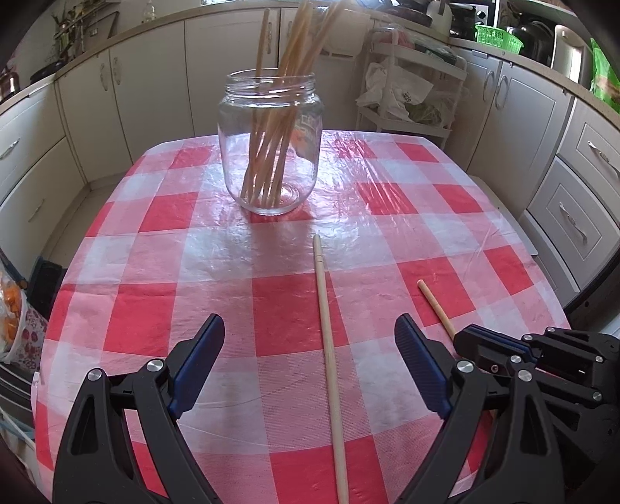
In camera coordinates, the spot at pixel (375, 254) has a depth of 7.3 inches.
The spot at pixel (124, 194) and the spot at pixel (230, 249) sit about 6.9 inches from each other.
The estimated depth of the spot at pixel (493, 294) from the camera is 6.4 inches.
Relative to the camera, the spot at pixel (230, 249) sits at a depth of 7.0 inches.
